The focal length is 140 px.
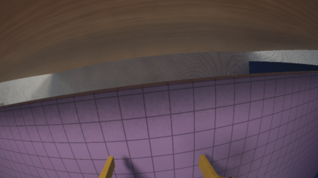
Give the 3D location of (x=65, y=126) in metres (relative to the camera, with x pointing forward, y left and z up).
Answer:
(0.168, 0.135, -0.053)

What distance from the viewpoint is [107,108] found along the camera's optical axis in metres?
0.168

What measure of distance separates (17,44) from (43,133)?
0.468 ft

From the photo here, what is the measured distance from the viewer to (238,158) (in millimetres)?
200

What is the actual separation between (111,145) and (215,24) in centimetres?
24.9

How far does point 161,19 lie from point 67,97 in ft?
0.537

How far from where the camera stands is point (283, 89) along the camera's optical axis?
0.186 meters

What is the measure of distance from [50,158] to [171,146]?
214mm

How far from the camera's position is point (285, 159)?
8.75 inches

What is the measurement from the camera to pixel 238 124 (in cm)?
18.8

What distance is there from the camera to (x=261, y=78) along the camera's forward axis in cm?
17.8

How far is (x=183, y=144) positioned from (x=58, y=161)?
21.2cm

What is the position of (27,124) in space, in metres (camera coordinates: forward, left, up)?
(0.162, 0.224, -0.057)

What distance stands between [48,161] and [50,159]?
11 millimetres

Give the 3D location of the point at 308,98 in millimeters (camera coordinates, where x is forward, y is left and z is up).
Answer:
(199, -354, -15)

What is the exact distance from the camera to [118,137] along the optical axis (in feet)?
0.577

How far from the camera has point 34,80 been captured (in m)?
0.871

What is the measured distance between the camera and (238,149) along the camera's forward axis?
0.196m
